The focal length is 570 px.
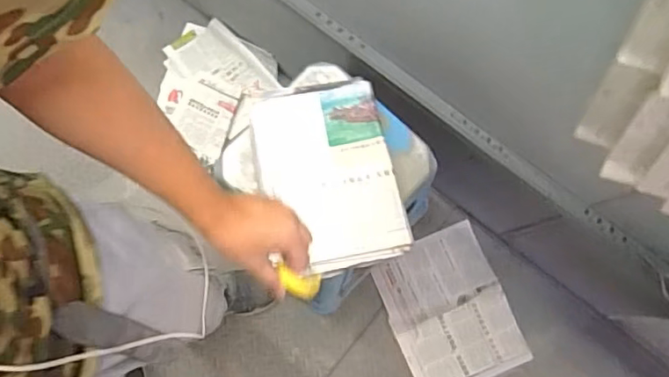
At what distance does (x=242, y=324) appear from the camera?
4.328 ft

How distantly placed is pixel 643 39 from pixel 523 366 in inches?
40.53

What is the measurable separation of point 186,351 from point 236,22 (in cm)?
80.6

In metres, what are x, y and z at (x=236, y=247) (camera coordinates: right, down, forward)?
(-0.099, 0.059, 0.563)

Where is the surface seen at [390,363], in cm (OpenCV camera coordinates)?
(12.9, 40.5, 131.3)

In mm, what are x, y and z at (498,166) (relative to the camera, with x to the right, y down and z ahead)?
(288, -38, 1007)

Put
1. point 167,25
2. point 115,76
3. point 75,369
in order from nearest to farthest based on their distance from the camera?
1. point 115,76
2. point 75,369
3. point 167,25

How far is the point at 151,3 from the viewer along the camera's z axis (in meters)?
1.435

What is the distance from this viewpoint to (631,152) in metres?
0.602

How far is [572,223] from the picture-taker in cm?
101.8

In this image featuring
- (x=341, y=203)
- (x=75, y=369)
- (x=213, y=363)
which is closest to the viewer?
(x=75, y=369)

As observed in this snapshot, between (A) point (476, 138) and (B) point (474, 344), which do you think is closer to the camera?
(A) point (476, 138)

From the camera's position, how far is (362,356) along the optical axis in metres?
1.318

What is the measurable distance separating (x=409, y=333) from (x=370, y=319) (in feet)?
0.310

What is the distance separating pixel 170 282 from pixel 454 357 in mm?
876

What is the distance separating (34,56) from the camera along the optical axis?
303 mm

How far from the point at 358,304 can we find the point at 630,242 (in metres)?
0.616

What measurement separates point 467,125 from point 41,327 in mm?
759

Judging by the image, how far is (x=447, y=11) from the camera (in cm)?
92.6

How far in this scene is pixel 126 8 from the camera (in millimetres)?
1436

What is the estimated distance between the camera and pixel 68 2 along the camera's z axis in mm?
281

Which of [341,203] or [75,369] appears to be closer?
[75,369]

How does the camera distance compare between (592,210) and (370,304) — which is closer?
(592,210)
